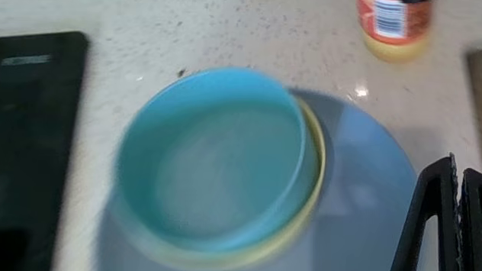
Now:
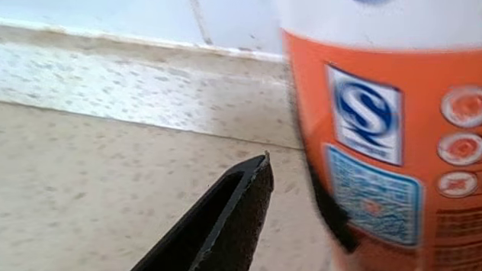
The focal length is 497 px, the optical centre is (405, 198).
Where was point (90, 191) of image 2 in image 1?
[184, 20]
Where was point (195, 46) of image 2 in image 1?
out of view
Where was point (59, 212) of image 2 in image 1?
[174, 34]
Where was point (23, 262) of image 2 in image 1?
[172, 62]
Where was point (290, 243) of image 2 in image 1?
[315, 15]
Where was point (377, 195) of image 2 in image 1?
out of view
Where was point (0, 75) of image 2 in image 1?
out of view
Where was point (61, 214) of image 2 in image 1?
[176, 35]
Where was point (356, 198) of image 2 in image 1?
out of view
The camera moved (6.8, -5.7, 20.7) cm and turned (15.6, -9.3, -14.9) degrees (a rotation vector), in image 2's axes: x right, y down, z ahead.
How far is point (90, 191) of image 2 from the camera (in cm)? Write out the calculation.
Match in image 1: (184, 20)
Lens distortion: small
Corrected for the turn = (184, 20) rotated by (-15.6, 9.3, 14.9) degrees = (315, 131)
Shift in x = 315 - 90 = 225 px
Pixels from centre = 315 - 405 = -90 px
Depth = (focal length · move right - pixels from centre · move ahead) / shift = (497 · 6.8 - (-90) · 20.7) / 225 = (3379.6 - (-1863)) / 225 = 5242.6 / 225 = 23.3 cm
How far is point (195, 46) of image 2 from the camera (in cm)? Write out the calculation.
Match in image 1: out of view, so can't triangulate
Estimated depth ≈ 23.2 cm
